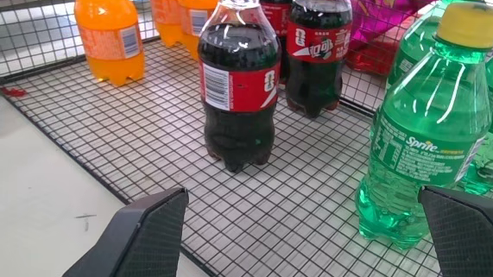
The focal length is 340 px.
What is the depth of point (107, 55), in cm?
36.5
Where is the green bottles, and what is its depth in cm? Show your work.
Location: (428, 133)
Endpoints: (374, 237), (489, 7)
Apparent span = √((489 - 374)² + (237 - 7)²) = 257 px
True span ≈ 15.8 cm
Distance from the camera = focal length · true span / apparent span = 340 · 15.8 / 257 = 20.9 cm
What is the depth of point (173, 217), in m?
0.09
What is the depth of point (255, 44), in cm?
24.0
